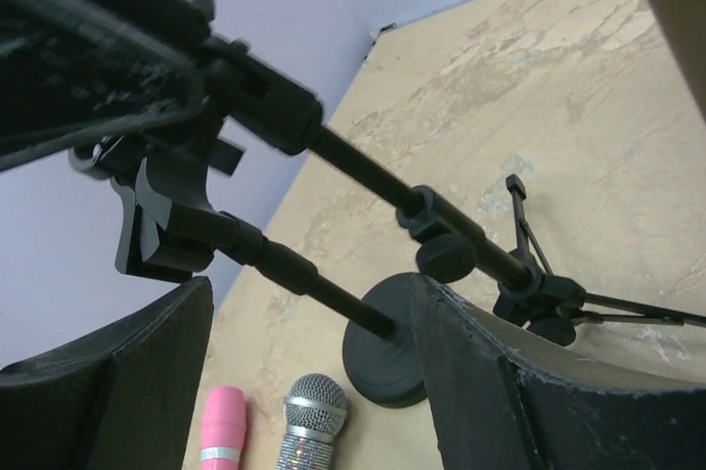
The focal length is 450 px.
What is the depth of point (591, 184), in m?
0.306
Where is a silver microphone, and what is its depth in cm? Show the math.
Location: (314, 404)
Opposite edges: (287, 420), (341, 427)
Apparent size = sqrt((341 - 287)^2 + (427 - 420)^2) = 54 px
Real size ≈ 4.1 cm
Depth = focal length * real size / apparent size = 450 * 4.1 / 54 = 34.2 cm
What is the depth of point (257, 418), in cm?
44.4
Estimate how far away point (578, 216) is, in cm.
30.1
